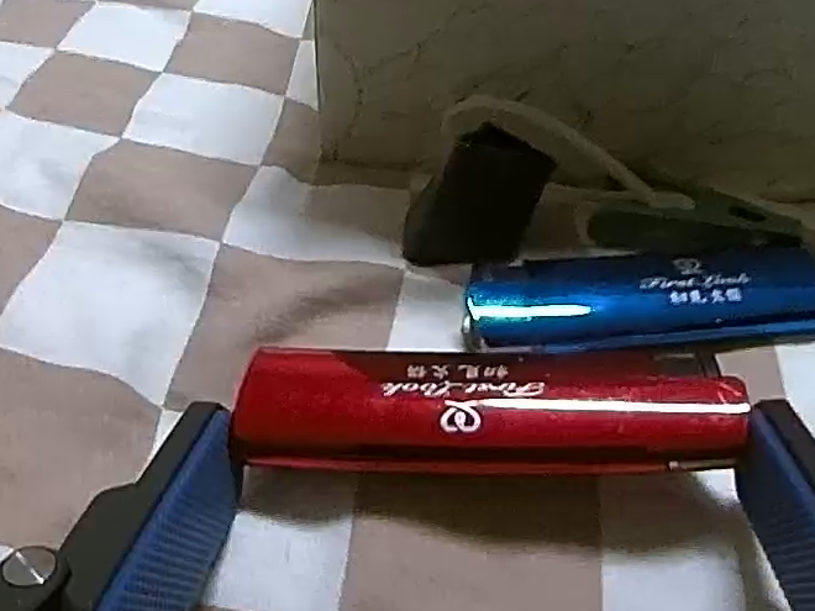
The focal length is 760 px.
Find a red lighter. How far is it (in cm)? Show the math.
Position in the image: (306, 410)
Edge pixels: (488, 469), (490, 355)
Size in pixels = sqrt((490 - 488)^2 + (469 - 355)^2) = 114 px
Physical size: about 1.8 cm
Depth = focal length * physical size / size in pixels = 760 * 1.8 / 114 = 12.0 cm
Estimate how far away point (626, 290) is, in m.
0.148
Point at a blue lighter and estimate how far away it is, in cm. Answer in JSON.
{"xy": [746, 293], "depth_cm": 15.0}
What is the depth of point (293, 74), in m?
0.221
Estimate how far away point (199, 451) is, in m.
0.099
